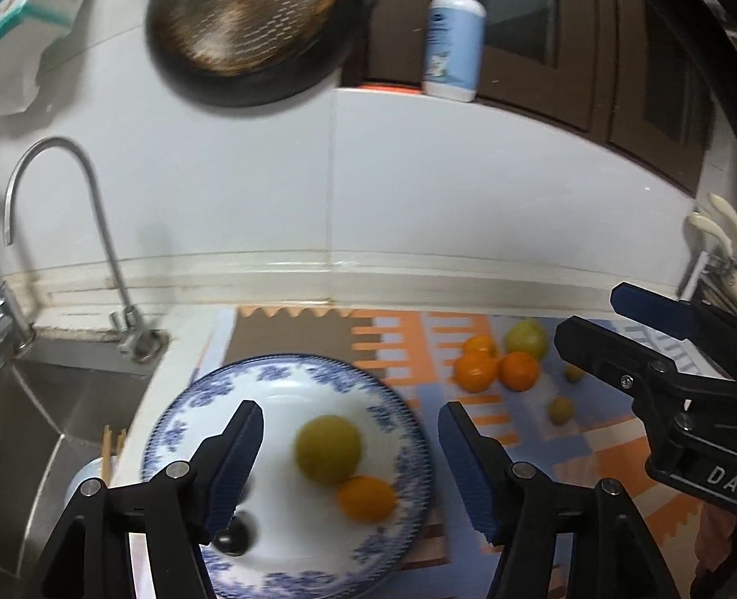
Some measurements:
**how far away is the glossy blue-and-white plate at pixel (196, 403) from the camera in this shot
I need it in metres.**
0.236 m

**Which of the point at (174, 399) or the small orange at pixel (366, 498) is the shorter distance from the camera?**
the small orange at pixel (366, 498)

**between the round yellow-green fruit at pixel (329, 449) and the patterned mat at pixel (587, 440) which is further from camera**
the patterned mat

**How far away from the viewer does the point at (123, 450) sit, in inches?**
7.6 in

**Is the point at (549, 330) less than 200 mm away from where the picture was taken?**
no

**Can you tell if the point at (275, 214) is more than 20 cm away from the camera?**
yes

